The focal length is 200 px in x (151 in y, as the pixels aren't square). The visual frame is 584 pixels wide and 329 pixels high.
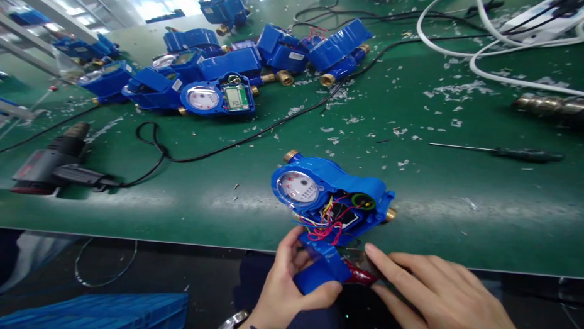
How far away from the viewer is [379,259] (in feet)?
0.654

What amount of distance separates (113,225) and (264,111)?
42.9 cm

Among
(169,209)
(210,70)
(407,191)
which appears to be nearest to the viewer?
(407,191)

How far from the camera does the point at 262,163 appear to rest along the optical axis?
1.262 feet

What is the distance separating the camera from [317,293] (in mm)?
204

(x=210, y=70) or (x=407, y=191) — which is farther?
(x=210, y=70)

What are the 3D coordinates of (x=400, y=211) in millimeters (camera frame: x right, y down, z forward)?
(160, 91, 298)

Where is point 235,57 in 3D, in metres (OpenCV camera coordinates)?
(-0.126, -0.315, 0.416)

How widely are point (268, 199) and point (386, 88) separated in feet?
1.289

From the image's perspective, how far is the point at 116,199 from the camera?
416 millimetres

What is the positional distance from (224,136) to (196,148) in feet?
0.244

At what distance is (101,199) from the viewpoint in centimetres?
42.3

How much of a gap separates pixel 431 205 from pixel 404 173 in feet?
0.231

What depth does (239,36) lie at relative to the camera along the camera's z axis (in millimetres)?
699

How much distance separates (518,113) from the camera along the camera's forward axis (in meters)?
0.331

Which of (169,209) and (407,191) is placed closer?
(407,191)

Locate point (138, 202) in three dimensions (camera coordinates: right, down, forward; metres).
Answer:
(-0.309, 0.101, 0.399)

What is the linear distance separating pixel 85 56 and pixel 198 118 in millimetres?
735

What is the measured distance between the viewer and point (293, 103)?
0.445 meters

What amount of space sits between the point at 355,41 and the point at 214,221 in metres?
0.539

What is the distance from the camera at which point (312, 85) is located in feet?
1.517

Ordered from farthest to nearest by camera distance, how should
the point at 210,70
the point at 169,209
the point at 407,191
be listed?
the point at 210,70 > the point at 169,209 > the point at 407,191
